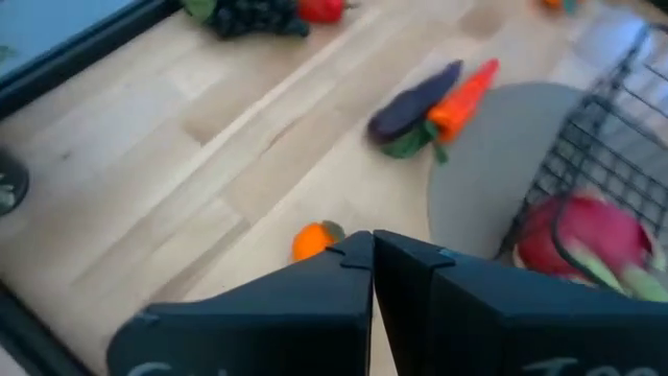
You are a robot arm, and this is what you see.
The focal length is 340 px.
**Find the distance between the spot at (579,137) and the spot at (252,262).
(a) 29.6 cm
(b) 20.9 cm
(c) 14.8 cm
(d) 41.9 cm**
(d) 41.9 cm

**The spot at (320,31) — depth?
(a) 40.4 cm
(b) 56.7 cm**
(a) 40.4 cm

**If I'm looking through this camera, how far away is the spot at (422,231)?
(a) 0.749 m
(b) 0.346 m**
(b) 0.346 m

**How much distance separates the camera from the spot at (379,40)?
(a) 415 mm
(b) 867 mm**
(a) 415 mm

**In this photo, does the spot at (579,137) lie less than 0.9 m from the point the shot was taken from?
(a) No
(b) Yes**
(b) Yes

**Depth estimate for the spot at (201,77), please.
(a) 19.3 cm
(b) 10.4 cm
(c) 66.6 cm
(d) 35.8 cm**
(d) 35.8 cm

